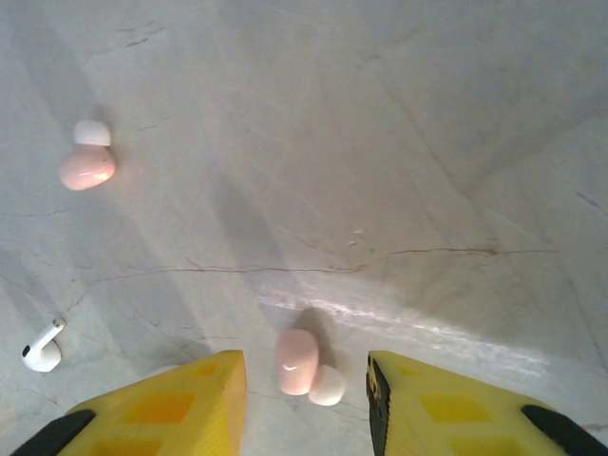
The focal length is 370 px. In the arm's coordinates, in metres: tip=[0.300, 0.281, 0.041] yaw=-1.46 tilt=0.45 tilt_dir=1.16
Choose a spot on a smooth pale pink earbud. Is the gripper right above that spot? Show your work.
Smooth pale pink earbud: pixel (296, 344)
Going straight down, the gripper lands at: (341, 318)
Gap right in the image ≈ -0.014 m
Gap up in the image ≈ -0.010 m
Image right, in the arm's axes = (cos(yaw), sin(yaw)) = (cos(-1.46), sin(-1.46)) = (0.111, -0.994)
Image up, in the arm's axes = (-sin(yaw), cos(yaw)) = (0.994, 0.111)
Move = gap right · image right + gap up · image up = -0.014 · (0.111, -0.994) + (-0.010) · (0.994, 0.111) = (-0.011, 0.013) m
New position = tip + move = (0.300, 0.281) + (-0.011, 0.013) = (0.289, 0.294) m
Distance to move = √((-0.011)² + 0.013²) = 0.017 m
Lined up (within 0.02 m)? 0.017 < 0.02, so yes
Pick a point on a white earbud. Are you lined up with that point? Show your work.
White earbud: pixel (41, 355)
Going straight down, the gripper lands at: (341, 318)
Gap right in the image ≈ -0.153 m
Gap up in the image ≈ -0.046 m
Image right, in the arm's axes = (cos(yaw), sin(yaw)) = (cos(-1.46), sin(-1.46)) = (0.111, -0.994)
Image up, in the arm's axes = (-sin(yaw), cos(yaw)) = (0.994, 0.111)
Move = gap right · image right + gap up · image up = -0.153 · (0.111, -0.994) + (-0.046) · (0.994, 0.111) = (-0.063, 0.147) m
New position = tip + move = (0.300, 0.281) + (-0.063, 0.147) = (0.237, 0.428) m
Distance to move = √((-0.063)² + 0.147²) = 0.160 m
Lined up (within 0.02 m)? 0.160 ≥ 0.02, so no
